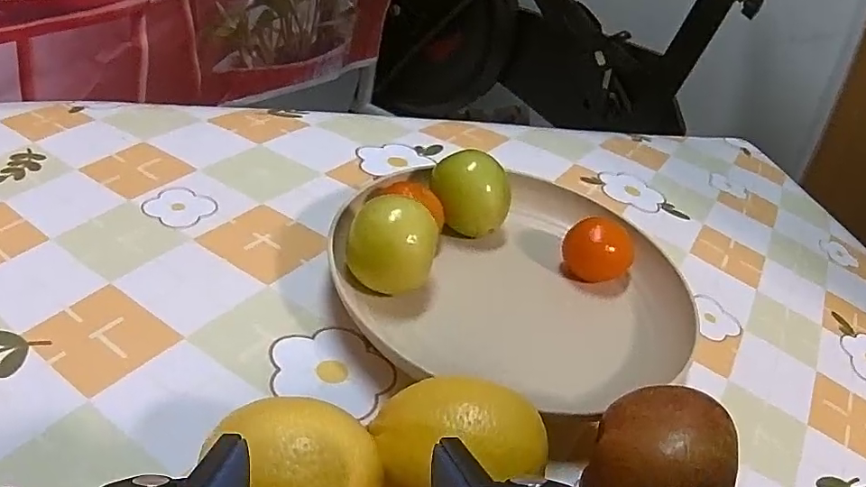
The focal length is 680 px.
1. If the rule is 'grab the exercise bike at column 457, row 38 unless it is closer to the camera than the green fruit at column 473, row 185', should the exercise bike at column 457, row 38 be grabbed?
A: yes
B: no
A
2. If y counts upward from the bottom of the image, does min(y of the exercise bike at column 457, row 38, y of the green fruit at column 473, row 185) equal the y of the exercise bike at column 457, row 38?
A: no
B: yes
A
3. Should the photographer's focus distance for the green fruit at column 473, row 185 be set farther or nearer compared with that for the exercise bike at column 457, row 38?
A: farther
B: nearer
B
